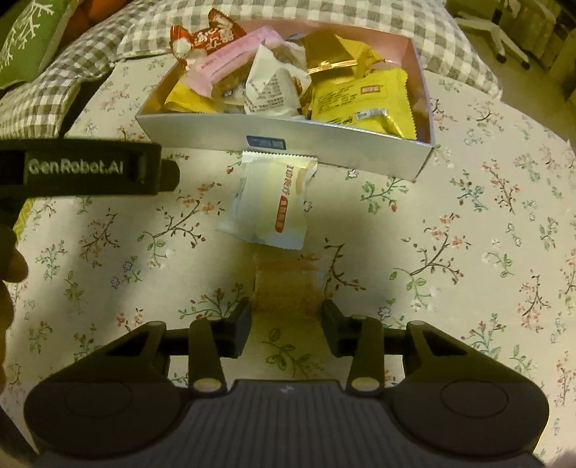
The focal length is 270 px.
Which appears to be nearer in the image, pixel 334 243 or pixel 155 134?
pixel 334 243

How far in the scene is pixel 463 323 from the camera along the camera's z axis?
161 millimetres

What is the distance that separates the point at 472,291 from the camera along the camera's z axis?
0.168 metres

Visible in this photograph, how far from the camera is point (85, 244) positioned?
0.671 feet

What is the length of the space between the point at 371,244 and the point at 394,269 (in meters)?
0.025

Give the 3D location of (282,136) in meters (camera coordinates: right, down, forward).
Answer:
(-0.003, -0.082, 0.192)

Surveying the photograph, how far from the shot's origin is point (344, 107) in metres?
0.177

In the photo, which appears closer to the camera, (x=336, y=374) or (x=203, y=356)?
(x=203, y=356)

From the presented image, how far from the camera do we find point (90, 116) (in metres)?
0.269

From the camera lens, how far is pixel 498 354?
0.148 metres

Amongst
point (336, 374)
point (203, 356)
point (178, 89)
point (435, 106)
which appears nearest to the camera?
point (203, 356)

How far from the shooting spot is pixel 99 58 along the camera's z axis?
287 mm

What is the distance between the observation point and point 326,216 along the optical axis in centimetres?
19.8

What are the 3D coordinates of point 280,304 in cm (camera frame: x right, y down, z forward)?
(-0.3, 3.1, 13.6)

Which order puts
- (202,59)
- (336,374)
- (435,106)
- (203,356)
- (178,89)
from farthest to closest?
(435,106) > (178,89) > (202,59) > (336,374) > (203,356)

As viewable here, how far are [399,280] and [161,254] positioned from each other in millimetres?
181

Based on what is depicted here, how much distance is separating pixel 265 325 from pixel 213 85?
18.6 centimetres

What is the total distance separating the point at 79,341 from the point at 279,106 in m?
0.256

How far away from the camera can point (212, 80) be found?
0.578ft

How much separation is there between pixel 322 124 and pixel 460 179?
0.462ft

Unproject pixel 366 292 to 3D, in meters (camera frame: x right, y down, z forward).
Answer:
(0.055, 0.032, 0.175)

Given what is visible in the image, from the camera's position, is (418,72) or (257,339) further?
(418,72)

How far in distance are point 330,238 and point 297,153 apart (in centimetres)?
7.5
